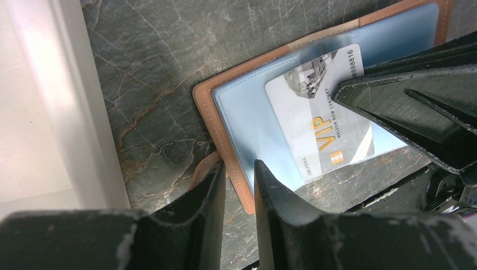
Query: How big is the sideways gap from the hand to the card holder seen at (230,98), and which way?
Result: Approximately 0.4 cm to the left.
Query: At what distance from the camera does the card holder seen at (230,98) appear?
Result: About 13.1 cm.
